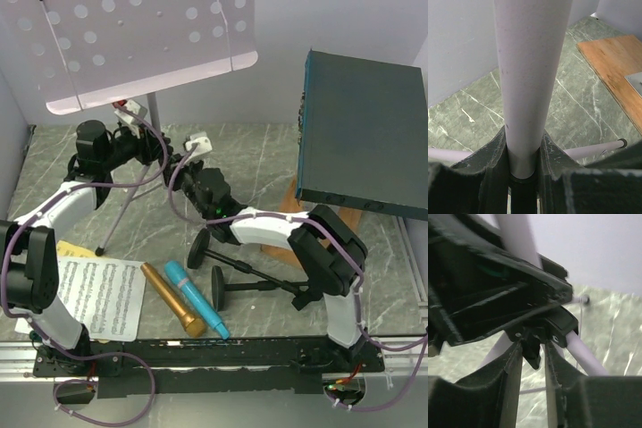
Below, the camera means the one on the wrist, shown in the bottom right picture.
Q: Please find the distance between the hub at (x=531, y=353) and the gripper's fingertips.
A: 0.8 centimeters
